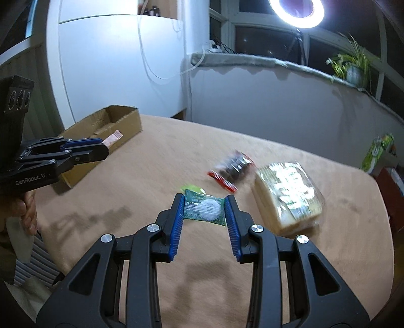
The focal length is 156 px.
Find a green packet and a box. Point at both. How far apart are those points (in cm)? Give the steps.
Green packet: at (205, 207), depth ≈ 11.7 cm
Box: at (126, 123), depth ≈ 33.8 cm
Gap across the image ≈ 22.3 cm
Depth gap = 33.8 − 11.7 = 22.1 cm
Total distance = √(gap across the image² + depth gap²) = √(22.3² + 22.1²) = 31.4 cm
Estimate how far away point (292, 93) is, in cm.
57.4
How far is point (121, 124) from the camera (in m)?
0.32
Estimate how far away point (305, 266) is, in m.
0.04
